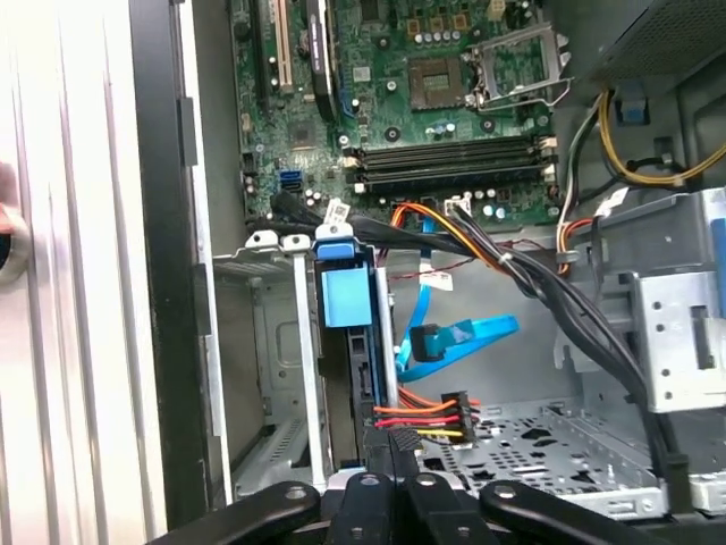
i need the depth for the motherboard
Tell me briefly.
The camera is 14.0 inches from the motherboard.
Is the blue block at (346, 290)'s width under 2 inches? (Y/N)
Y.
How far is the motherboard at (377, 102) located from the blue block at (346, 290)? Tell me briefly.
The distance is about 8.1 inches.
